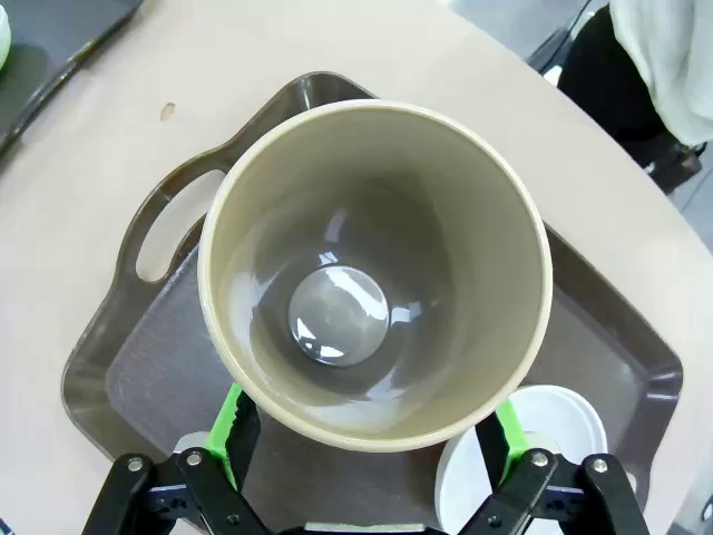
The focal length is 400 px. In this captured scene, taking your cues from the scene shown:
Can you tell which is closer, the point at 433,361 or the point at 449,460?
the point at 433,361

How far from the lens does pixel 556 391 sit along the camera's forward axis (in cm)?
20.7

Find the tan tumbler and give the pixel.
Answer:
(374, 268)

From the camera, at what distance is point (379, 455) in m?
0.239

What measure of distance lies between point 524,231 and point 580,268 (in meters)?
0.190

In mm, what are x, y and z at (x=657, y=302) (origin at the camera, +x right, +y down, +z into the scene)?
(268, 24, 291)

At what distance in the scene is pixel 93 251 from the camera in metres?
0.241

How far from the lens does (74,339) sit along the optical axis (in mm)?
229

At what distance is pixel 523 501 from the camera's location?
7.8cm

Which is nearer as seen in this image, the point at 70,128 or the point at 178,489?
the point at 178,489

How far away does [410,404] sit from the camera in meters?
0.121

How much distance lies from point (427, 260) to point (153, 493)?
11.0 centimetres

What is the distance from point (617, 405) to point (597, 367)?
0.041m

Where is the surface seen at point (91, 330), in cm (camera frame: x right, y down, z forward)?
(-16.2, 3.3, 20.9)

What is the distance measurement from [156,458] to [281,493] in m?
0.082

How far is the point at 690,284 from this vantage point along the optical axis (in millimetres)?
300

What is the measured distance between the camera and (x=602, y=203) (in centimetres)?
29.8

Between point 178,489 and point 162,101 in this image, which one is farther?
point 162,101
